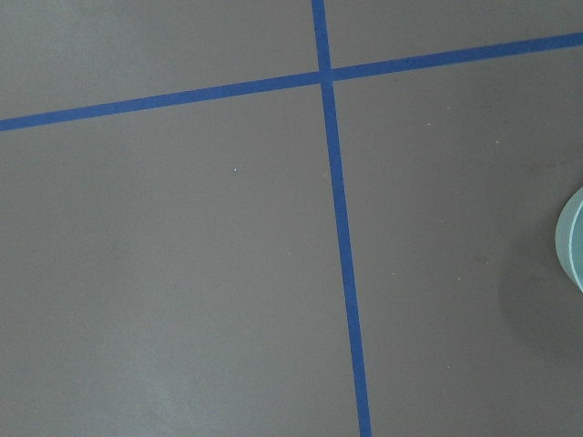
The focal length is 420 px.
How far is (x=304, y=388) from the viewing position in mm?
369

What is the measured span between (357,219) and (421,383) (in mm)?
150

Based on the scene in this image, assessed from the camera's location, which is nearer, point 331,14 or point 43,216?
point 331,14

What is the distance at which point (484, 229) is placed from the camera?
344 mm

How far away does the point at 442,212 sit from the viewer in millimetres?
346

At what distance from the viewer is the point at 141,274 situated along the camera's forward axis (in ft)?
1.234

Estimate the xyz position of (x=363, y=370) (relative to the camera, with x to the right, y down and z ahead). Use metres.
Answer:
(0.061, 0.129, 0.363)

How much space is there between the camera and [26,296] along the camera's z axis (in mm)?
389

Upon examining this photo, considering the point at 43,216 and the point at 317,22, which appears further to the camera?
the point at 43,216

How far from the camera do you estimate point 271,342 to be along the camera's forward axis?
0.369m

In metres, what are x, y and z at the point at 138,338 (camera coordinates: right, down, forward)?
(-0.138, 0.106, 0.381)

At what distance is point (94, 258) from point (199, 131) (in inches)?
5.87

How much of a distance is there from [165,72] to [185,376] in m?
0.267

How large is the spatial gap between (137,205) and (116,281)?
2.84 inches

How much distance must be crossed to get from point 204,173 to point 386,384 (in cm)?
23.9

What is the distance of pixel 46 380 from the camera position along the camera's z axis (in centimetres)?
39.4

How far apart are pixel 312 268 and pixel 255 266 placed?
0.050m

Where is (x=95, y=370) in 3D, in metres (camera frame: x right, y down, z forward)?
(-0.180, 0.139, 0.388)

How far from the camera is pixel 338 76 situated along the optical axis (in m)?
0.345

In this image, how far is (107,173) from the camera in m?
0.372

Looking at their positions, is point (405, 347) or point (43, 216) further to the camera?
point (43, 216)
